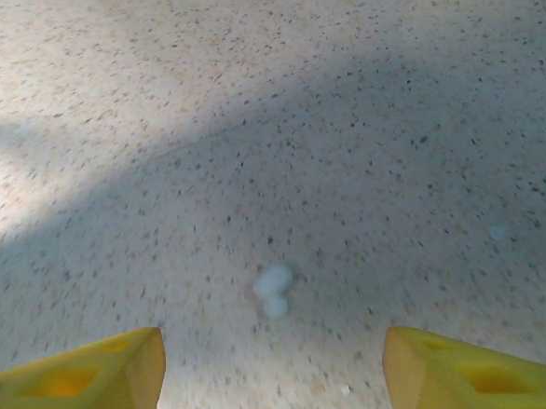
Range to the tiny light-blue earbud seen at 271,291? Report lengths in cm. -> 18.3 centimetres
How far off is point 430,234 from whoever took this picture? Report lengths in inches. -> 7.5 inches
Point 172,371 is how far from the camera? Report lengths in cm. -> 18.3 centimetres
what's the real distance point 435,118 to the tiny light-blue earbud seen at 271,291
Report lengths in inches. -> 5.4 inches
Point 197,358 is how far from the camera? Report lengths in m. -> 0.184 metres
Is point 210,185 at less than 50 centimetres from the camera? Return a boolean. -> true
